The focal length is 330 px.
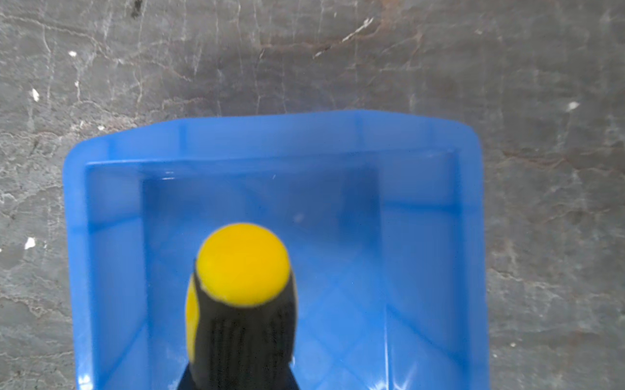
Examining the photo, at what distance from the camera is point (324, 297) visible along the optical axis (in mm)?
164

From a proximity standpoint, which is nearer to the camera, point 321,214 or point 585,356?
point 321,214

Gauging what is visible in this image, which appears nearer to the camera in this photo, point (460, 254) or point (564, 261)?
point (460, 254)

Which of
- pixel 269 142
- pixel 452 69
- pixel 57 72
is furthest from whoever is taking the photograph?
pixel 452 69

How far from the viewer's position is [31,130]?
133 millimetres

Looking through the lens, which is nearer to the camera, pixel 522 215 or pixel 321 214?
pixel 321 214

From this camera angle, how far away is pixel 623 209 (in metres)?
0.200

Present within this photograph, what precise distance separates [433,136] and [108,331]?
12.4 centimetres

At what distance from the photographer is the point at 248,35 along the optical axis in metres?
0.155

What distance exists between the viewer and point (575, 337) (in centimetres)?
19.6

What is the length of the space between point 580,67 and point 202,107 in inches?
7.50

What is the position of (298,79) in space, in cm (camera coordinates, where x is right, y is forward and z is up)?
(-0.8, 16.1, 5.4)

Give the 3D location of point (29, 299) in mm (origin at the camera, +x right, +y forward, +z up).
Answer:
(-137, 135, -48)

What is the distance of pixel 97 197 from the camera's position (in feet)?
0.323

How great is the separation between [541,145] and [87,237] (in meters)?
0.210

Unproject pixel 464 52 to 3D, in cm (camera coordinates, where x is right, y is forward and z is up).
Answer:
(7.3, 18.0, 6.7)

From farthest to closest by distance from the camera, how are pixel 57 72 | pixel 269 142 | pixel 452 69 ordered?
1. pixel 452 69
2. pixel 57 72
3. pixel 269 142

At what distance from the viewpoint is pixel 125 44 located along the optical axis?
14.2 centimetres

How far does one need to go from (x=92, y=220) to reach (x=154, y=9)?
105 millimetres

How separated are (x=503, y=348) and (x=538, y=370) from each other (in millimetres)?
21

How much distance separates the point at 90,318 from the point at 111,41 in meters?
0.121

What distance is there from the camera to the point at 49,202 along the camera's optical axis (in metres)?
0.136

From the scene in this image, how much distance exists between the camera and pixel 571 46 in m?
0.192
